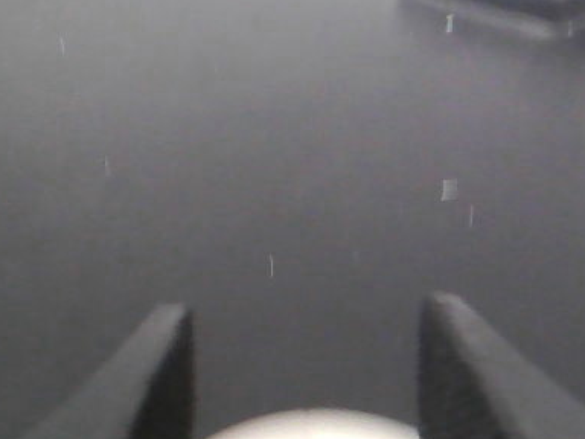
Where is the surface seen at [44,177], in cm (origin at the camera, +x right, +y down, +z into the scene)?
(-12.3, -2.1, 38.0)

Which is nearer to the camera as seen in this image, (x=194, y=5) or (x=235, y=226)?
(x=235, y=226)

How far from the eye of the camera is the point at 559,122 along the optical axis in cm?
42.1

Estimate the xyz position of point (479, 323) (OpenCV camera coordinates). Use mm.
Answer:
(27, 15, 110)

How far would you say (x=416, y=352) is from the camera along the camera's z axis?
0.281 metres

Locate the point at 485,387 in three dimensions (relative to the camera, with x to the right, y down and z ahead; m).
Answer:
(0.023, 0.020, 0.090)

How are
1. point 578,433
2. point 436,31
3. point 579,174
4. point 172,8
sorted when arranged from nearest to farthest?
point 578,433
point 579,174
point 436,31
point 172,8

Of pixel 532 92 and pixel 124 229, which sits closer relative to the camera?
pixel 124 229

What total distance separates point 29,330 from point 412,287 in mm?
149

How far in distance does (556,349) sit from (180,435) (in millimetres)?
204

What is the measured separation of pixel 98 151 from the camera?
401 millimetres

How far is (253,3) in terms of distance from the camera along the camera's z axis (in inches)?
22.93

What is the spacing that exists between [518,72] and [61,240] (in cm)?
29.7

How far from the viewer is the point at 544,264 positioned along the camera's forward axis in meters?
0.320

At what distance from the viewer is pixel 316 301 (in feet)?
0.996

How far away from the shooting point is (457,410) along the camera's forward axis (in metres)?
0.099

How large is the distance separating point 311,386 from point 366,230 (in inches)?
3.68

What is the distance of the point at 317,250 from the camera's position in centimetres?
33.0

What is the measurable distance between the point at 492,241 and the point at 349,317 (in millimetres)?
81

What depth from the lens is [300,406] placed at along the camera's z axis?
0.858 ft

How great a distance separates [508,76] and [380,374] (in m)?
0.265

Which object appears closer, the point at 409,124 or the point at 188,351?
the point at 188,351

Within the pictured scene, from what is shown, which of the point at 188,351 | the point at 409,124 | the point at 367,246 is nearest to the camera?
the point at 188,351
